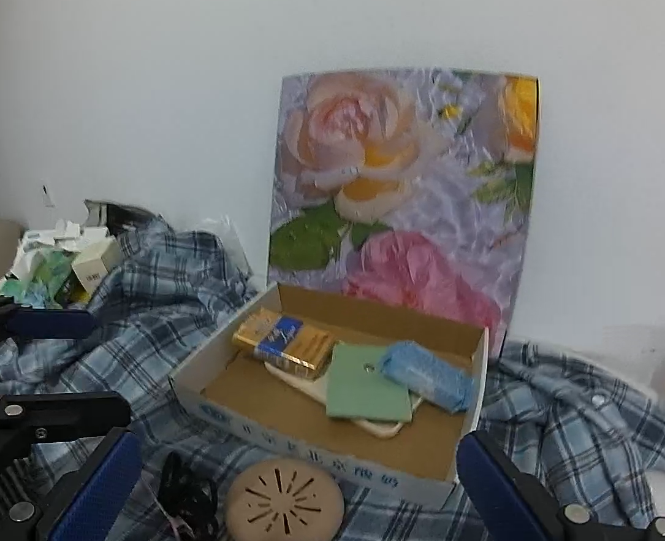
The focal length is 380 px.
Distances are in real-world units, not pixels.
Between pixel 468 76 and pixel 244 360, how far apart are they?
1.209ft

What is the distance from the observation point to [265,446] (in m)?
0.261

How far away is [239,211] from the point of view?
554mm

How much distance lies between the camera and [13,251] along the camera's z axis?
99.0 cm

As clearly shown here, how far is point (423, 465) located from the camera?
0.252m

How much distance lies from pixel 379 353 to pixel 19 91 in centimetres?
129.4

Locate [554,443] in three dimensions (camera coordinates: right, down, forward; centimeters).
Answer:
(17.7, 12.5, 23.4)

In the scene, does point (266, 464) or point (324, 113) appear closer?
point (266, 464)

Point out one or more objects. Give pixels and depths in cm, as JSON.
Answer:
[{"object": "green pouch", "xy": [369, 388], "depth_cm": 30.4}, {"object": "blue plaid shirt", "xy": [573, 453], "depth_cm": 22.0}, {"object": "open cardboard box", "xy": [315, 453], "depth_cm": 23.5}, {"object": "white phone", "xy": [377, 427], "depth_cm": 27.8}, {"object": "blue tissue pack", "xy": [427, 373], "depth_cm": 29.4}, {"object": "round beige vented disc", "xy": [286, 505], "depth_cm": 20.7}]

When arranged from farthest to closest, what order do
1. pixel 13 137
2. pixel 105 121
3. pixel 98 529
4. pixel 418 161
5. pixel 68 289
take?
pixel 13 137 > pixel 105 121 > pixel 68 289 > pixel 418 161 > pixel 98 529

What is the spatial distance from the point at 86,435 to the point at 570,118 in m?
0.456

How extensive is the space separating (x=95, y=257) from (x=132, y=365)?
20.5 cm

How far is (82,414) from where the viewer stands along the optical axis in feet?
0.362

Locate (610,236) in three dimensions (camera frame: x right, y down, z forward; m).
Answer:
(0.305, -0.049, 0.331)

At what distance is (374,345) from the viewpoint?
0.361 m

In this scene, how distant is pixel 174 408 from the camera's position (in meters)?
0.292

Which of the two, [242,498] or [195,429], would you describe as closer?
[242,498]

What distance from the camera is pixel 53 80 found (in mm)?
679
